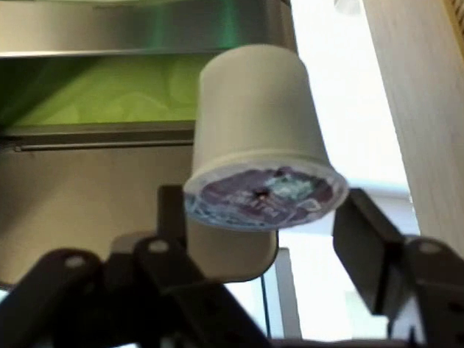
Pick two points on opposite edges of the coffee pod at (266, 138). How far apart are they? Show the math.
True size ≈ 6.3 cm
Edge pixels: (266, 45), (266, 231)
Size in the image = 231 - 45 = 186 px
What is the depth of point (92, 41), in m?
0.334
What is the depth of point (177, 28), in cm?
33.9
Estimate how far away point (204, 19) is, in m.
0.342
